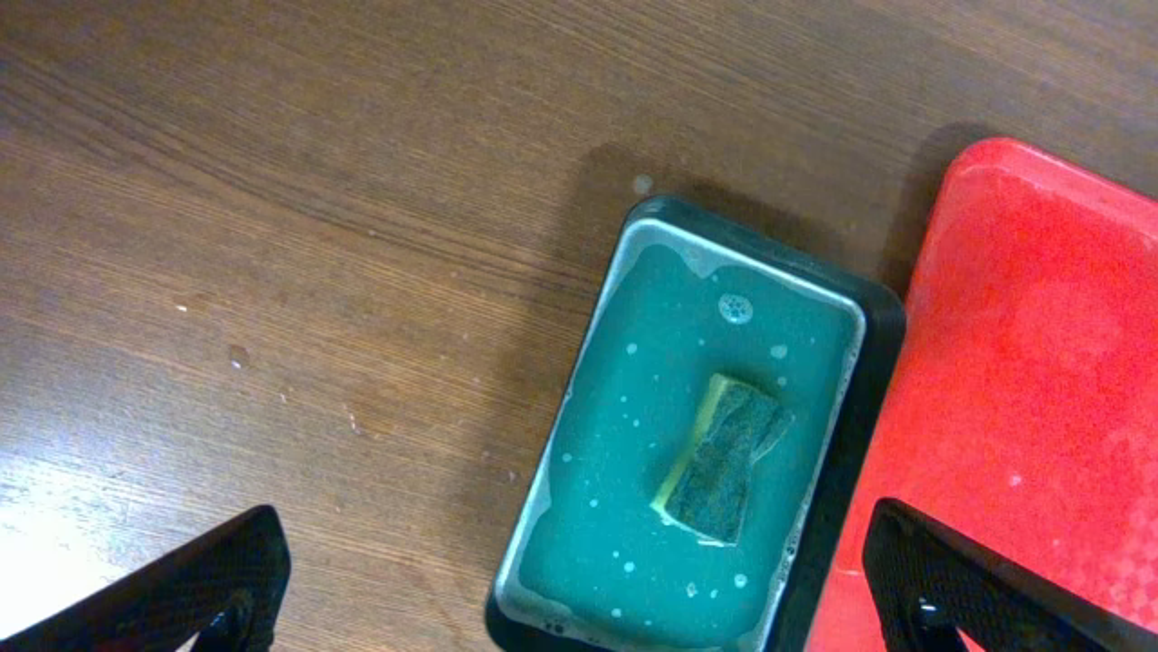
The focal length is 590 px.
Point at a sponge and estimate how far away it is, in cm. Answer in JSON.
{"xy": [742, 417], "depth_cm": 36.4}
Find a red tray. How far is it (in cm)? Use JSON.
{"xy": [1015, 450], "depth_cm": 40.9}
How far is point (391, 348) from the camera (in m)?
0.353
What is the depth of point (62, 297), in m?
0.328
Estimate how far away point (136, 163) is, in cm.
33.7
